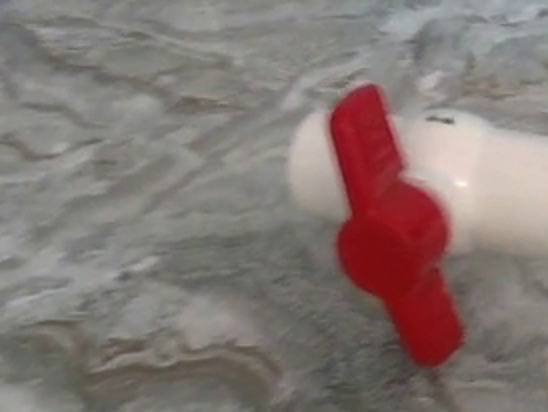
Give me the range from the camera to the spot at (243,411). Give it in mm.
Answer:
201 mm.
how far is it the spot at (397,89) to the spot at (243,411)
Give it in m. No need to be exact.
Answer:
Around 0.12 m, point to point.
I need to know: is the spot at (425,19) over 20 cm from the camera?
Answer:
yep
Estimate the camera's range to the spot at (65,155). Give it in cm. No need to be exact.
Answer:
Its depth is about 28 cm.
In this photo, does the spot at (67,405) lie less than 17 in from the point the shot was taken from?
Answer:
yep
